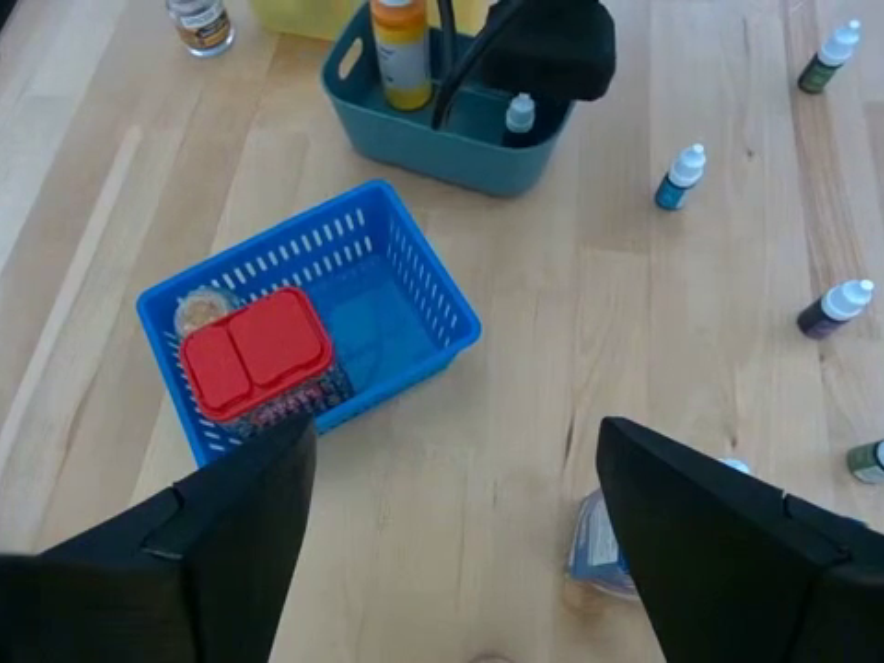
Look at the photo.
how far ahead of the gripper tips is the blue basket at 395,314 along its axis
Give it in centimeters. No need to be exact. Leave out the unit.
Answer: 25
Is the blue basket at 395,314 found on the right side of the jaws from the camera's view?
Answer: No.
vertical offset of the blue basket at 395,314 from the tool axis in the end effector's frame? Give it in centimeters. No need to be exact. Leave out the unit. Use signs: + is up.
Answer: -6
